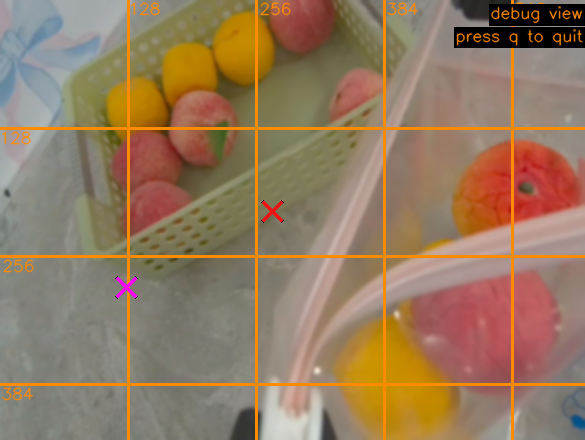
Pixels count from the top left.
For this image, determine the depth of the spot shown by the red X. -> 397 mm.
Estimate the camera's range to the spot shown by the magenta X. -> Looks like 424 mm.
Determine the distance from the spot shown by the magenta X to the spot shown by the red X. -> The distance is about 153 mm.
